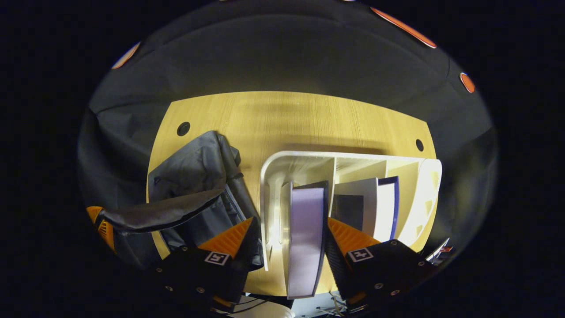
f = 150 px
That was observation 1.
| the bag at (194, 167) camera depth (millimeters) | 299 |
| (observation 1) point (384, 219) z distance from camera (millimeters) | 97 |
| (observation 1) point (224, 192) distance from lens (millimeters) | 261 |
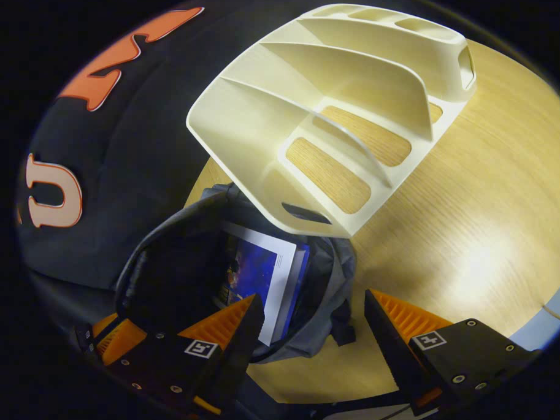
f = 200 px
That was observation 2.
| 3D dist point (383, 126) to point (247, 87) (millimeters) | 200 |
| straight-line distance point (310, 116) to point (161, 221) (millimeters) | 538 |
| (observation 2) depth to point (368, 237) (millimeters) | 209 |
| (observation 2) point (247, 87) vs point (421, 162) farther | point (247, 87) |
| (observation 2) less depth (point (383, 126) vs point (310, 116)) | point (383, 126) |
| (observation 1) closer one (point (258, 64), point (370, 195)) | point (370, 195) |
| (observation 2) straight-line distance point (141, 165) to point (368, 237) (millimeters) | 544 |
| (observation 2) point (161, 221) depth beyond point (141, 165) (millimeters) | 132 |
